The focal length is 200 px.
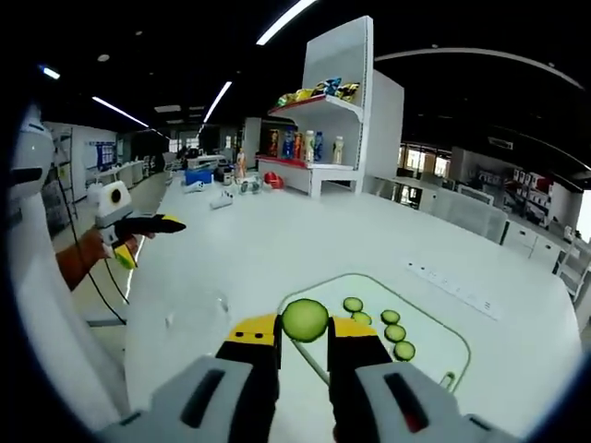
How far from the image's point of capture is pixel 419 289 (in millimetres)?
335

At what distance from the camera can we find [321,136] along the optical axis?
1.25m

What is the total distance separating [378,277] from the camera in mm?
373

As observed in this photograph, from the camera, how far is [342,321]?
0.10 metres

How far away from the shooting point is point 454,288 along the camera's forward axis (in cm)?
32.6

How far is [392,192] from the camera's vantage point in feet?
10.37

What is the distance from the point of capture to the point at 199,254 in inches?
15.52

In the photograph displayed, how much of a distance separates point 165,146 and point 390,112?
6.50 m

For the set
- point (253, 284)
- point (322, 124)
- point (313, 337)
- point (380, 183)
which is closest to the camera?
point (313, 337)

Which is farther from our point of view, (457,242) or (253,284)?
(457,242)

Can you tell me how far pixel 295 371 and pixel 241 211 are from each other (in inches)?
23.39

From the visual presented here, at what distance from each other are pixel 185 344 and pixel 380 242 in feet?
1.73

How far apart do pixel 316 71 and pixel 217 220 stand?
1.41 meters

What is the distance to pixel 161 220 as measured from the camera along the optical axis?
26.8 centimetres

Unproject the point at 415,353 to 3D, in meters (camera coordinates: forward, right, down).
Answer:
(0.188, 0.144, 0.177)

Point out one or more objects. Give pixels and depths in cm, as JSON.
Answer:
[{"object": "board", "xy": [443, 348], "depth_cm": 18.8}, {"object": "dish", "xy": [199, 314], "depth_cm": 23.9}, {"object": "power strip", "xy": [457, 291], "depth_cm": 31.7}, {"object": "cucumber slice", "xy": [305, 318], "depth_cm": 11.3}]

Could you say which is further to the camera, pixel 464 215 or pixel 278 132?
pixel 278 132

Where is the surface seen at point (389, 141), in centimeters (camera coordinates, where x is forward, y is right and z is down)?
(282.7, 134.6, -132.8)
